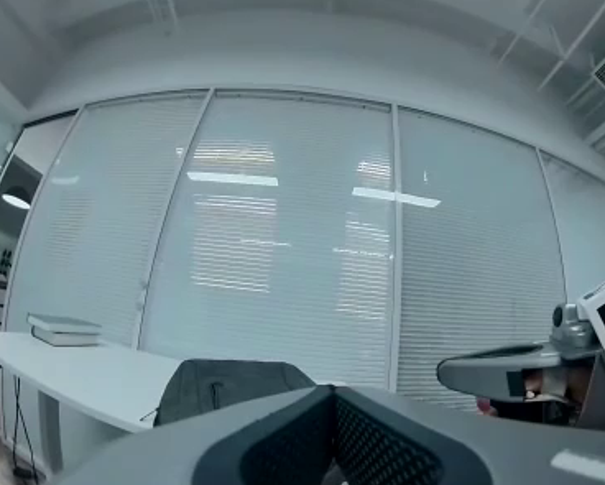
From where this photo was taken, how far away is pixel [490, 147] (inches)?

49.7 in.

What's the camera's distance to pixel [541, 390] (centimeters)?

Maybe 11.5 cm.

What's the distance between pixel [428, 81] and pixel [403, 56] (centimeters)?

Straight line: 29.9 cm.

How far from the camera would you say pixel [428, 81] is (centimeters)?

That's 142.8 cm.

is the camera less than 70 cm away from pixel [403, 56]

Nope.

